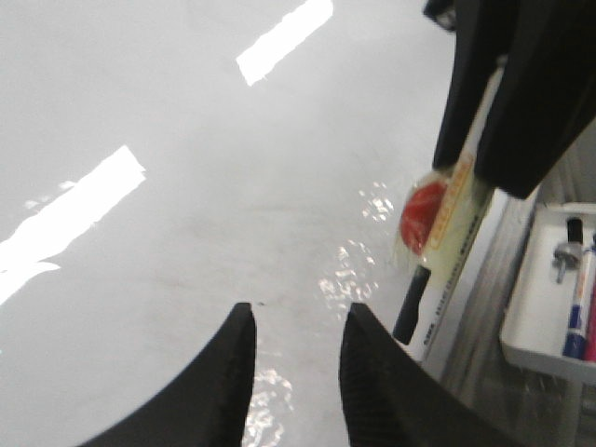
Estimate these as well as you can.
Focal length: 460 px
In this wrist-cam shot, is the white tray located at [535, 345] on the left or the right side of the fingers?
Confirmed: right.

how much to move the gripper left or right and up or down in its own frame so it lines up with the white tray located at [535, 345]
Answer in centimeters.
The gripper should go 21.8 centimeters to the right and 19.4 centimeters down.

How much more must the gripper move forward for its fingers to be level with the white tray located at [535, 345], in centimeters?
Something like 24.9 centimeters.

